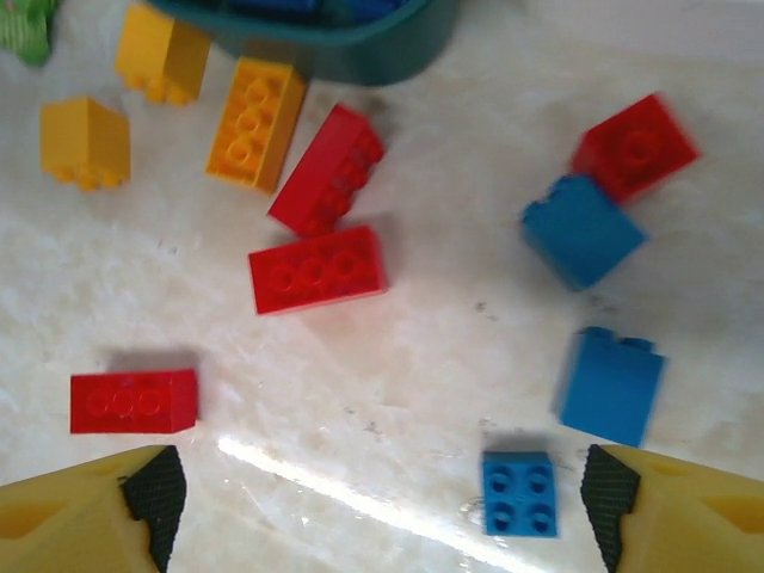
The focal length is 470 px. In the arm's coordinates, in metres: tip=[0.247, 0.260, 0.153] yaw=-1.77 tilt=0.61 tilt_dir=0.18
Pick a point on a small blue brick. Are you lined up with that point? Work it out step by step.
Small blue brick: at (516, 492)
Spot straight below the gripper: (454, 393)
Gap right in the picture ≈ 0.027 m
Gap up in the picture ≈ -0.039 m
Picture right, in the arm's axes = (cos(yaw), sin(yaw)) = (cos(-1.77), sin(-1.77)) = (-0.198, -0.980)
Picture up, in the arm's axes = (-sin(yaw), cos(yaw)) = (0.980, -0.198)
Move = gap right × picture right + gap up × picture up = 0.027 × (-0.198, -0.980) + (-0.039) × (0.980, -0.198) = (-0.044, -0.019) m
Target = tip + move = (0.247, 0.260) + (-0.044, -0.019) = (0.203, 0.241) m
Length of the move = √((-0.044)² + (-0.019)²) = 0.048 m
Lined up (within 0.02 m)? 0.048 ≥ 0.02, so no
